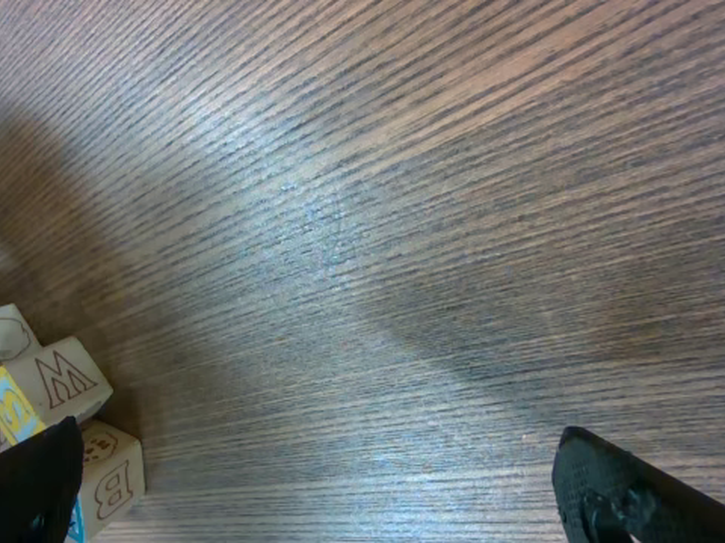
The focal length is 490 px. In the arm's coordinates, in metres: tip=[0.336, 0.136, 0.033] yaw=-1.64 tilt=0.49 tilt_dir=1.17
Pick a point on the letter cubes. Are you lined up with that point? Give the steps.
Letter cubes: pixel (29, 389)
Spot straight below the gripper: (394, 358)
Offset right in the picture ≈ -0.125 m
Offset up in the picture ≈ -0.029 m
Picture right, in the arm's axes = (cos(yaw), sin(yaw)) = (cos(-1.64), sin(-1.64)) = (-0.069, -0.998)
Picture up, in the arm's axes = (-sin(yaw), cos(yaw)) = (0.998, -0.069)
Move = offset right · picture right + offset up · picture up = -0.125 · (-0.069, -0.998) + (-0.029) · (0.998, -0.069) = (-0.020, 0.127) m
New position = tip + move = (0.336, 0.136) + (-0.020, 0.127) = (0.316, 0.263) m
Length of the move = √((-0.020)² + 0.127²) = 0.129 m
Lined up (within 0.02 m)? 0.129 ≥ 0.02, so no
